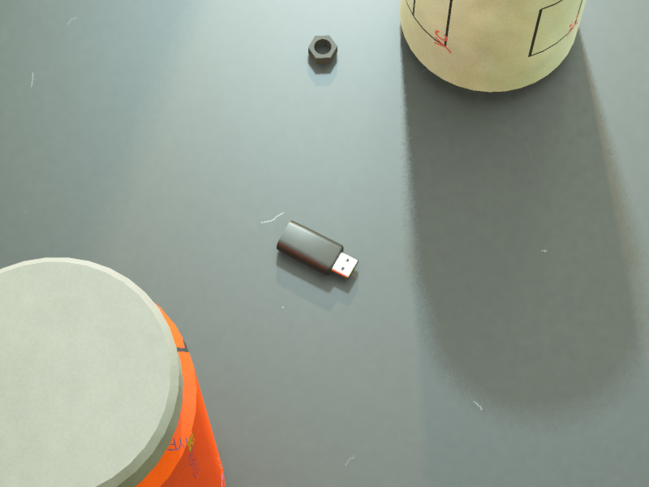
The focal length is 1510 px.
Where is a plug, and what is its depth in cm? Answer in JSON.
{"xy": [315, 251], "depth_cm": 53.8}
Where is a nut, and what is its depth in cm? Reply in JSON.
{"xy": [320, 42], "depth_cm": 57.5}
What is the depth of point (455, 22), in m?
0.525
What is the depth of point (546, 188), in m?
0.555
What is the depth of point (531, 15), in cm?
51.4
